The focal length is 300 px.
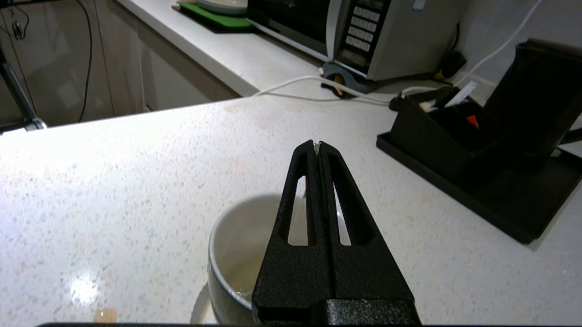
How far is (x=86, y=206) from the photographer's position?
11.48 inches

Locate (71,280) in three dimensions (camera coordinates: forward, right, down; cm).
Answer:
(23.3, -17.1, 9.1)

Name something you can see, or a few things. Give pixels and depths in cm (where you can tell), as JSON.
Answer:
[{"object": "white cable", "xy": [311, 77]}, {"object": "cup", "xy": [233, 256], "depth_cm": 20.5}]

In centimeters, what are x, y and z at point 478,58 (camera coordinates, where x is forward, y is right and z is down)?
(79.9, 49.5, -27.7)

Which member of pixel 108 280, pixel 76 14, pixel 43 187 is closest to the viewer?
pixel 108 280

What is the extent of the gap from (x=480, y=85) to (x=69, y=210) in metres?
0.911

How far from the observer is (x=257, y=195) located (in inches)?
8.10

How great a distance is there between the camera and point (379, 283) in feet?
0.233

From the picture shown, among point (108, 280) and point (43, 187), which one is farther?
point (43, 187)

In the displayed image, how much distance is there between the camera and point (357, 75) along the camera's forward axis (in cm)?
66.9

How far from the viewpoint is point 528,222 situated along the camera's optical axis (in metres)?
0.382

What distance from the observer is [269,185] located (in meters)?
0.365

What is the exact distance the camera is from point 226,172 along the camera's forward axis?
37.1 cm

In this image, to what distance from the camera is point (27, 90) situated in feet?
4.133

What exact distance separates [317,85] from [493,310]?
50.2 cm

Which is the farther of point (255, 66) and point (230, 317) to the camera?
point (255, 66)

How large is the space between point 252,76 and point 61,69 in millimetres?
1151

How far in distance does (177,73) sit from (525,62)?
846 millimetres
